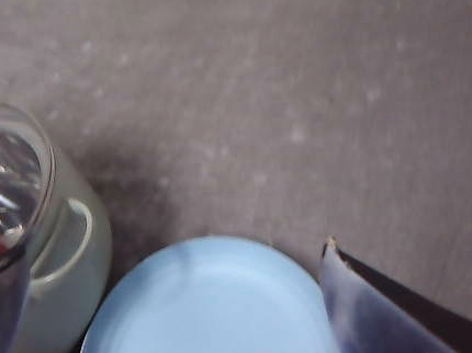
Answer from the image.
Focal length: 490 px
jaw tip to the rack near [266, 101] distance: rack not found
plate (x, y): [222, 329]
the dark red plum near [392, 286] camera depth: not in frame
